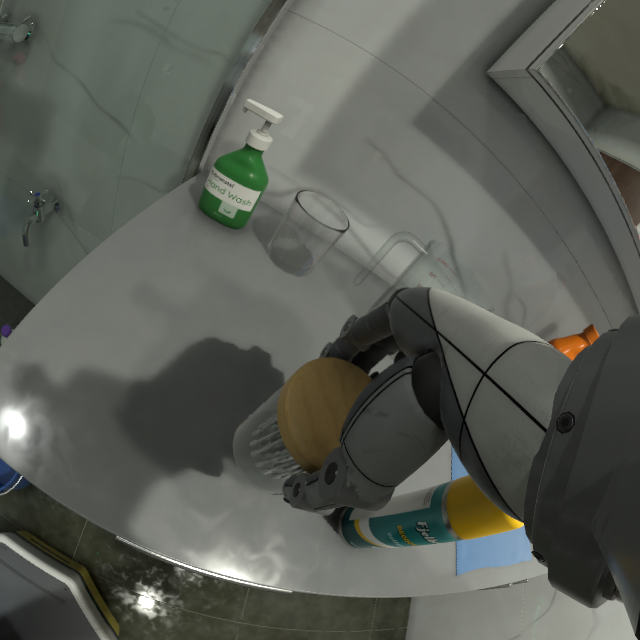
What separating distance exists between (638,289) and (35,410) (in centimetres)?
86.9

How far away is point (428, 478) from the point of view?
12.85 inches

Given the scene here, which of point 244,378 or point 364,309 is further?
point 364,309

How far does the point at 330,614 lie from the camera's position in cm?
80.6

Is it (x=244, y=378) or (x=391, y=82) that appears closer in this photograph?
(x=244, y=378)

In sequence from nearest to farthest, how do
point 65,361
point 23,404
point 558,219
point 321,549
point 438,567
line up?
point 23,404 → point 65,361 → point 321,549 → point 438,567 → point 558,219

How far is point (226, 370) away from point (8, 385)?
202 millimetres

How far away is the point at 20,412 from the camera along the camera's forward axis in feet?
0.463

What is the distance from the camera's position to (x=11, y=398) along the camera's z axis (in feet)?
0.461

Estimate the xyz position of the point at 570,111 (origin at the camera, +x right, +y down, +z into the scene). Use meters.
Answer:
(0.252, -0.210, 0.179)

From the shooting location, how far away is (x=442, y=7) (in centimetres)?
22.3

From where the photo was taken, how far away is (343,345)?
18.5 cm

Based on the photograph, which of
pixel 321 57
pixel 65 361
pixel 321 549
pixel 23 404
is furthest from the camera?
pixel 321 57

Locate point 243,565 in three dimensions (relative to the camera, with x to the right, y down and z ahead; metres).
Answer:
(-0.059, 0.189, 0.175)

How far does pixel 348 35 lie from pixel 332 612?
1.644 m

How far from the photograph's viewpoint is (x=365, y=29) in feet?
0.885

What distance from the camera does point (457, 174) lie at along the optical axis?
15.39 inches

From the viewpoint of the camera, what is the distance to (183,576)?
0.680m

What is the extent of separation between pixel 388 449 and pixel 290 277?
0.339 m

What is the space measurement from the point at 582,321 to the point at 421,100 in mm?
577

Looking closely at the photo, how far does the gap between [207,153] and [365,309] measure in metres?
0.362

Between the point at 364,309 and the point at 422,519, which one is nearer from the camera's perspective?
the point at 422,519

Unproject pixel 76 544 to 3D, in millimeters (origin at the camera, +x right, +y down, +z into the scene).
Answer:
(-768, 708, 545)
